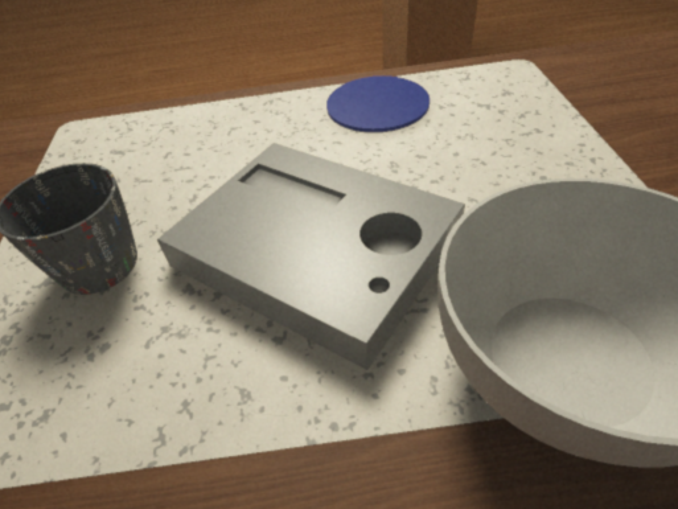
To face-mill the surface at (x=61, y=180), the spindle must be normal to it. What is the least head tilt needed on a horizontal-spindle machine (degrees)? 5
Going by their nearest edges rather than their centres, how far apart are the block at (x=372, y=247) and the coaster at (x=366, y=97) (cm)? 7.1
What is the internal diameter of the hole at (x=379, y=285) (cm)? 1.1
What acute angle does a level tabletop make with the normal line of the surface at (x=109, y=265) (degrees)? 10
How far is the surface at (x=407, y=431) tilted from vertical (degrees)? 87
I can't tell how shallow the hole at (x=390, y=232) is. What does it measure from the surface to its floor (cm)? 1.6
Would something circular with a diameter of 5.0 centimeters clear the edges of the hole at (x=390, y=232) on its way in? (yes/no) No
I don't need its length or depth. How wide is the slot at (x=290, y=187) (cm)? 2.2
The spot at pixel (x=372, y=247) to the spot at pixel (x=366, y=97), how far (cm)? 19.0
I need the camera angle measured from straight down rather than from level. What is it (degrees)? 44
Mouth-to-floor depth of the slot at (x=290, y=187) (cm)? 0.5
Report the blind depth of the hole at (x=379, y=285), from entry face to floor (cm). 0.6
